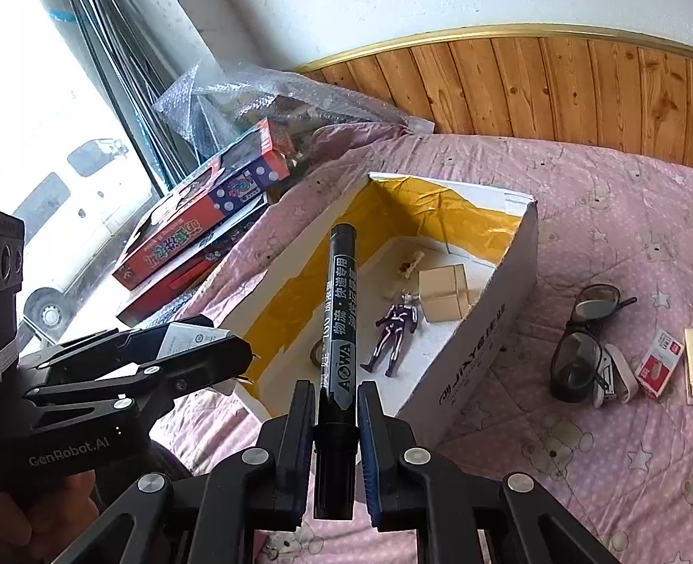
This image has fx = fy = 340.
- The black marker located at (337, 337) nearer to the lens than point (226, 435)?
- yes
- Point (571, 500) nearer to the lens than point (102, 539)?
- no
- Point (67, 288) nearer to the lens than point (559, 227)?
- no
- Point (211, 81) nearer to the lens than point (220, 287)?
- no
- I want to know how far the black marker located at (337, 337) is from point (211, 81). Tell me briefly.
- ~0.900 m
